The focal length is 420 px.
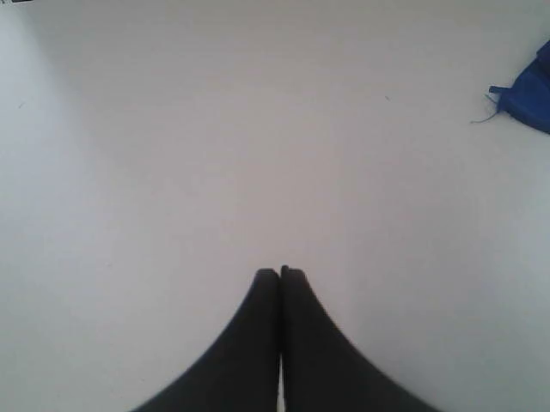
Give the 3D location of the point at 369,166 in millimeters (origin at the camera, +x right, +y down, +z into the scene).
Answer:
(75, -16, 330)

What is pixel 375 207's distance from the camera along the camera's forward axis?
0.982 ft

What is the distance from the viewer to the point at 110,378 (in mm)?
225

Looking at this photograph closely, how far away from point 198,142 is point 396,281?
202mm

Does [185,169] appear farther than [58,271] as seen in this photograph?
Yes

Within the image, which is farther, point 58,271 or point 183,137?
point 183,137

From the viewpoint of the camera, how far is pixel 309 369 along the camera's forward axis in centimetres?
7.1

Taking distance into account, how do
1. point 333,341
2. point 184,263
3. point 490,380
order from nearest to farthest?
point 333,341
point 490,380
point 184,263

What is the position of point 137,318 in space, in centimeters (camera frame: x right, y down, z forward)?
(-8.0, 7.7, 24.9)

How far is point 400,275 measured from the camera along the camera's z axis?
0.258 m

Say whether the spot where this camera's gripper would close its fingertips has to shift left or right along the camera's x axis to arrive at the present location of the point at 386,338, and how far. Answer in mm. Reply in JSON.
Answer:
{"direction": "right", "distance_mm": 59}

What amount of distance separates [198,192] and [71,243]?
0.093 m

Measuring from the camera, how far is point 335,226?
11.38 inches

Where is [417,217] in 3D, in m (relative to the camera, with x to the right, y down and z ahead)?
(0.098, 0.021, 0.289)

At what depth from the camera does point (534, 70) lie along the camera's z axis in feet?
1.307

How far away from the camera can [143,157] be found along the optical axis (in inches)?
14.10

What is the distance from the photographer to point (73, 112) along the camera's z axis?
0.414 meters

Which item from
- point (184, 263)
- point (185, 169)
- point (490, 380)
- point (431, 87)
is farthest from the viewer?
point (431, 87)

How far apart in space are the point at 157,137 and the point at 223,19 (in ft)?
0.811

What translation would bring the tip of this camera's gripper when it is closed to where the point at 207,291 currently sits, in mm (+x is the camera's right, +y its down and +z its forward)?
(-42, 32, 140)

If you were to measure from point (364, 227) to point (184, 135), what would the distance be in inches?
7.23

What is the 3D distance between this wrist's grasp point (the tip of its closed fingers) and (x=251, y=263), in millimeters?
154

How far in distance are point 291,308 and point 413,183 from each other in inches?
9.61

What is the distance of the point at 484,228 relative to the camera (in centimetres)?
27.8

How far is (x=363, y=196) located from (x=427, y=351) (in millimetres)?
116

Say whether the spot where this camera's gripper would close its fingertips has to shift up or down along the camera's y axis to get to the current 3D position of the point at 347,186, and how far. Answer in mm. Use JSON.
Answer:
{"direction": "up", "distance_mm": 32}

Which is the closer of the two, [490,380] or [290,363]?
[290,363]
